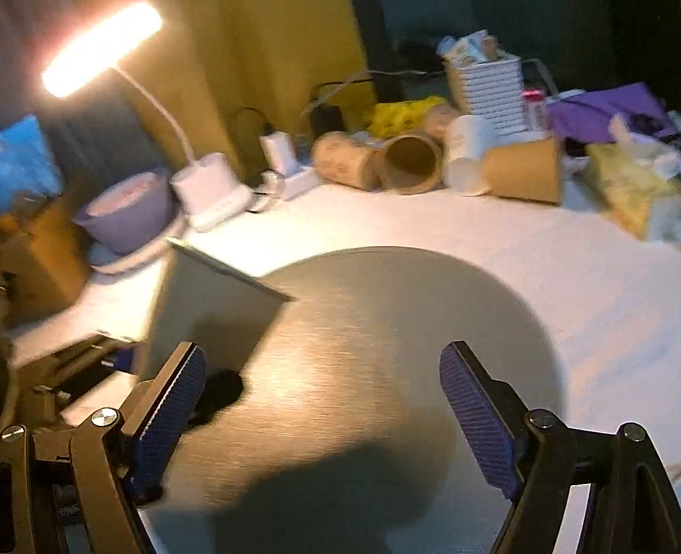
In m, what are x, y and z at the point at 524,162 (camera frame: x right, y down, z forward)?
(0.181, -0.106, 0.300)

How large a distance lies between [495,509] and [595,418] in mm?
80

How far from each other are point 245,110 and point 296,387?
0.415 meters

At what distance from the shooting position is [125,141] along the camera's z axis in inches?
18.02

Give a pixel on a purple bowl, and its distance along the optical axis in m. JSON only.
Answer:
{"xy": [130, 211], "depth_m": 0.408}

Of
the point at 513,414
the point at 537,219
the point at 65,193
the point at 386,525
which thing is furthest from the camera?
the point at 65,193

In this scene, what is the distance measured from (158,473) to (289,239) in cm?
34.5

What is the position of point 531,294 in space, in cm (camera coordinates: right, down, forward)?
(14.7, 1.6, 24.7)

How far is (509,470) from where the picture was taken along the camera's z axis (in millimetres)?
66

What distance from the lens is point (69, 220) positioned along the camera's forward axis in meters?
0.421

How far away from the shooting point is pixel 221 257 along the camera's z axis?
0.413 meters

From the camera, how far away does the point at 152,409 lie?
3.02 inches

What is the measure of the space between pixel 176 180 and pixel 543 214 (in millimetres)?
490

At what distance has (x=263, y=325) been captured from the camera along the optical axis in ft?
0.529

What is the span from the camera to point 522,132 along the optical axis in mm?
458

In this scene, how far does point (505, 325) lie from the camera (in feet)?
0.762

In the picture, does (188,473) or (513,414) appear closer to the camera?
(513,414)

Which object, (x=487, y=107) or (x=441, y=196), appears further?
(x=487, y=107)
